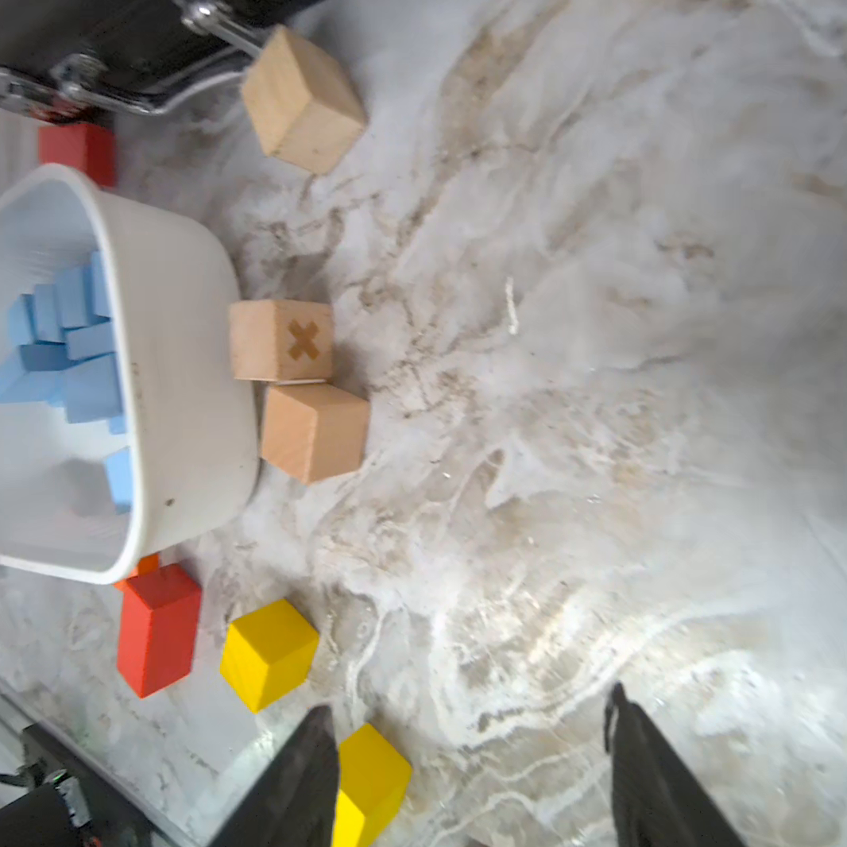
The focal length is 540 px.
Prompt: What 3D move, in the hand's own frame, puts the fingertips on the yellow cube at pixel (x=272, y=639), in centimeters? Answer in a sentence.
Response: The TCP reaches the yellow cube at pixel (x=272, y=639) after a tool-frame translation of 9.4 cm left, 10.2 cm down and 11.5 cm forward.

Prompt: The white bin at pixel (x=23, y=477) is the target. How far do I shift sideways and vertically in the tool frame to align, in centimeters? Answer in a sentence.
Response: To line the gripper up with the white bin at pixel (x=23, y=477) in its own frame, it should move 31.0 cm left and 10.2 cm down.

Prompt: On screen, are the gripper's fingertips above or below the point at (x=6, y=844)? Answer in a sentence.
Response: The gripper's fingertips appear above the point at (x=6, y=844) in the camera image.

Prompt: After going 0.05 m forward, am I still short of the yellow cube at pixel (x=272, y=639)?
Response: Yes

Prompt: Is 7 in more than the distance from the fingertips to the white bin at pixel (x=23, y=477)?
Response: No

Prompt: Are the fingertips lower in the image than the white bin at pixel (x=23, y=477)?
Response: Yes.

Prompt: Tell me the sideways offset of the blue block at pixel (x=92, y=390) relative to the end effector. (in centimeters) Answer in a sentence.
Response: The left-right offset of the blue block at pixel (x=92, y=390) with respect to the end effector is 20.5 cm left.

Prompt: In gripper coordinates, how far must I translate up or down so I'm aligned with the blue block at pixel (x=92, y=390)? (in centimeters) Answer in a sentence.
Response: In the end effector's frame, the vertical correction needed to align with the blue block at pixel (x=92, y=390) is 2.2 cm down.

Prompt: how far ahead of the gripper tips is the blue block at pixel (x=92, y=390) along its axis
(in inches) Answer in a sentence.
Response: The blue block at pixel (x=92, y=390) lies ahead of the gripper tips, along the gripper axis, by 7.8 in.

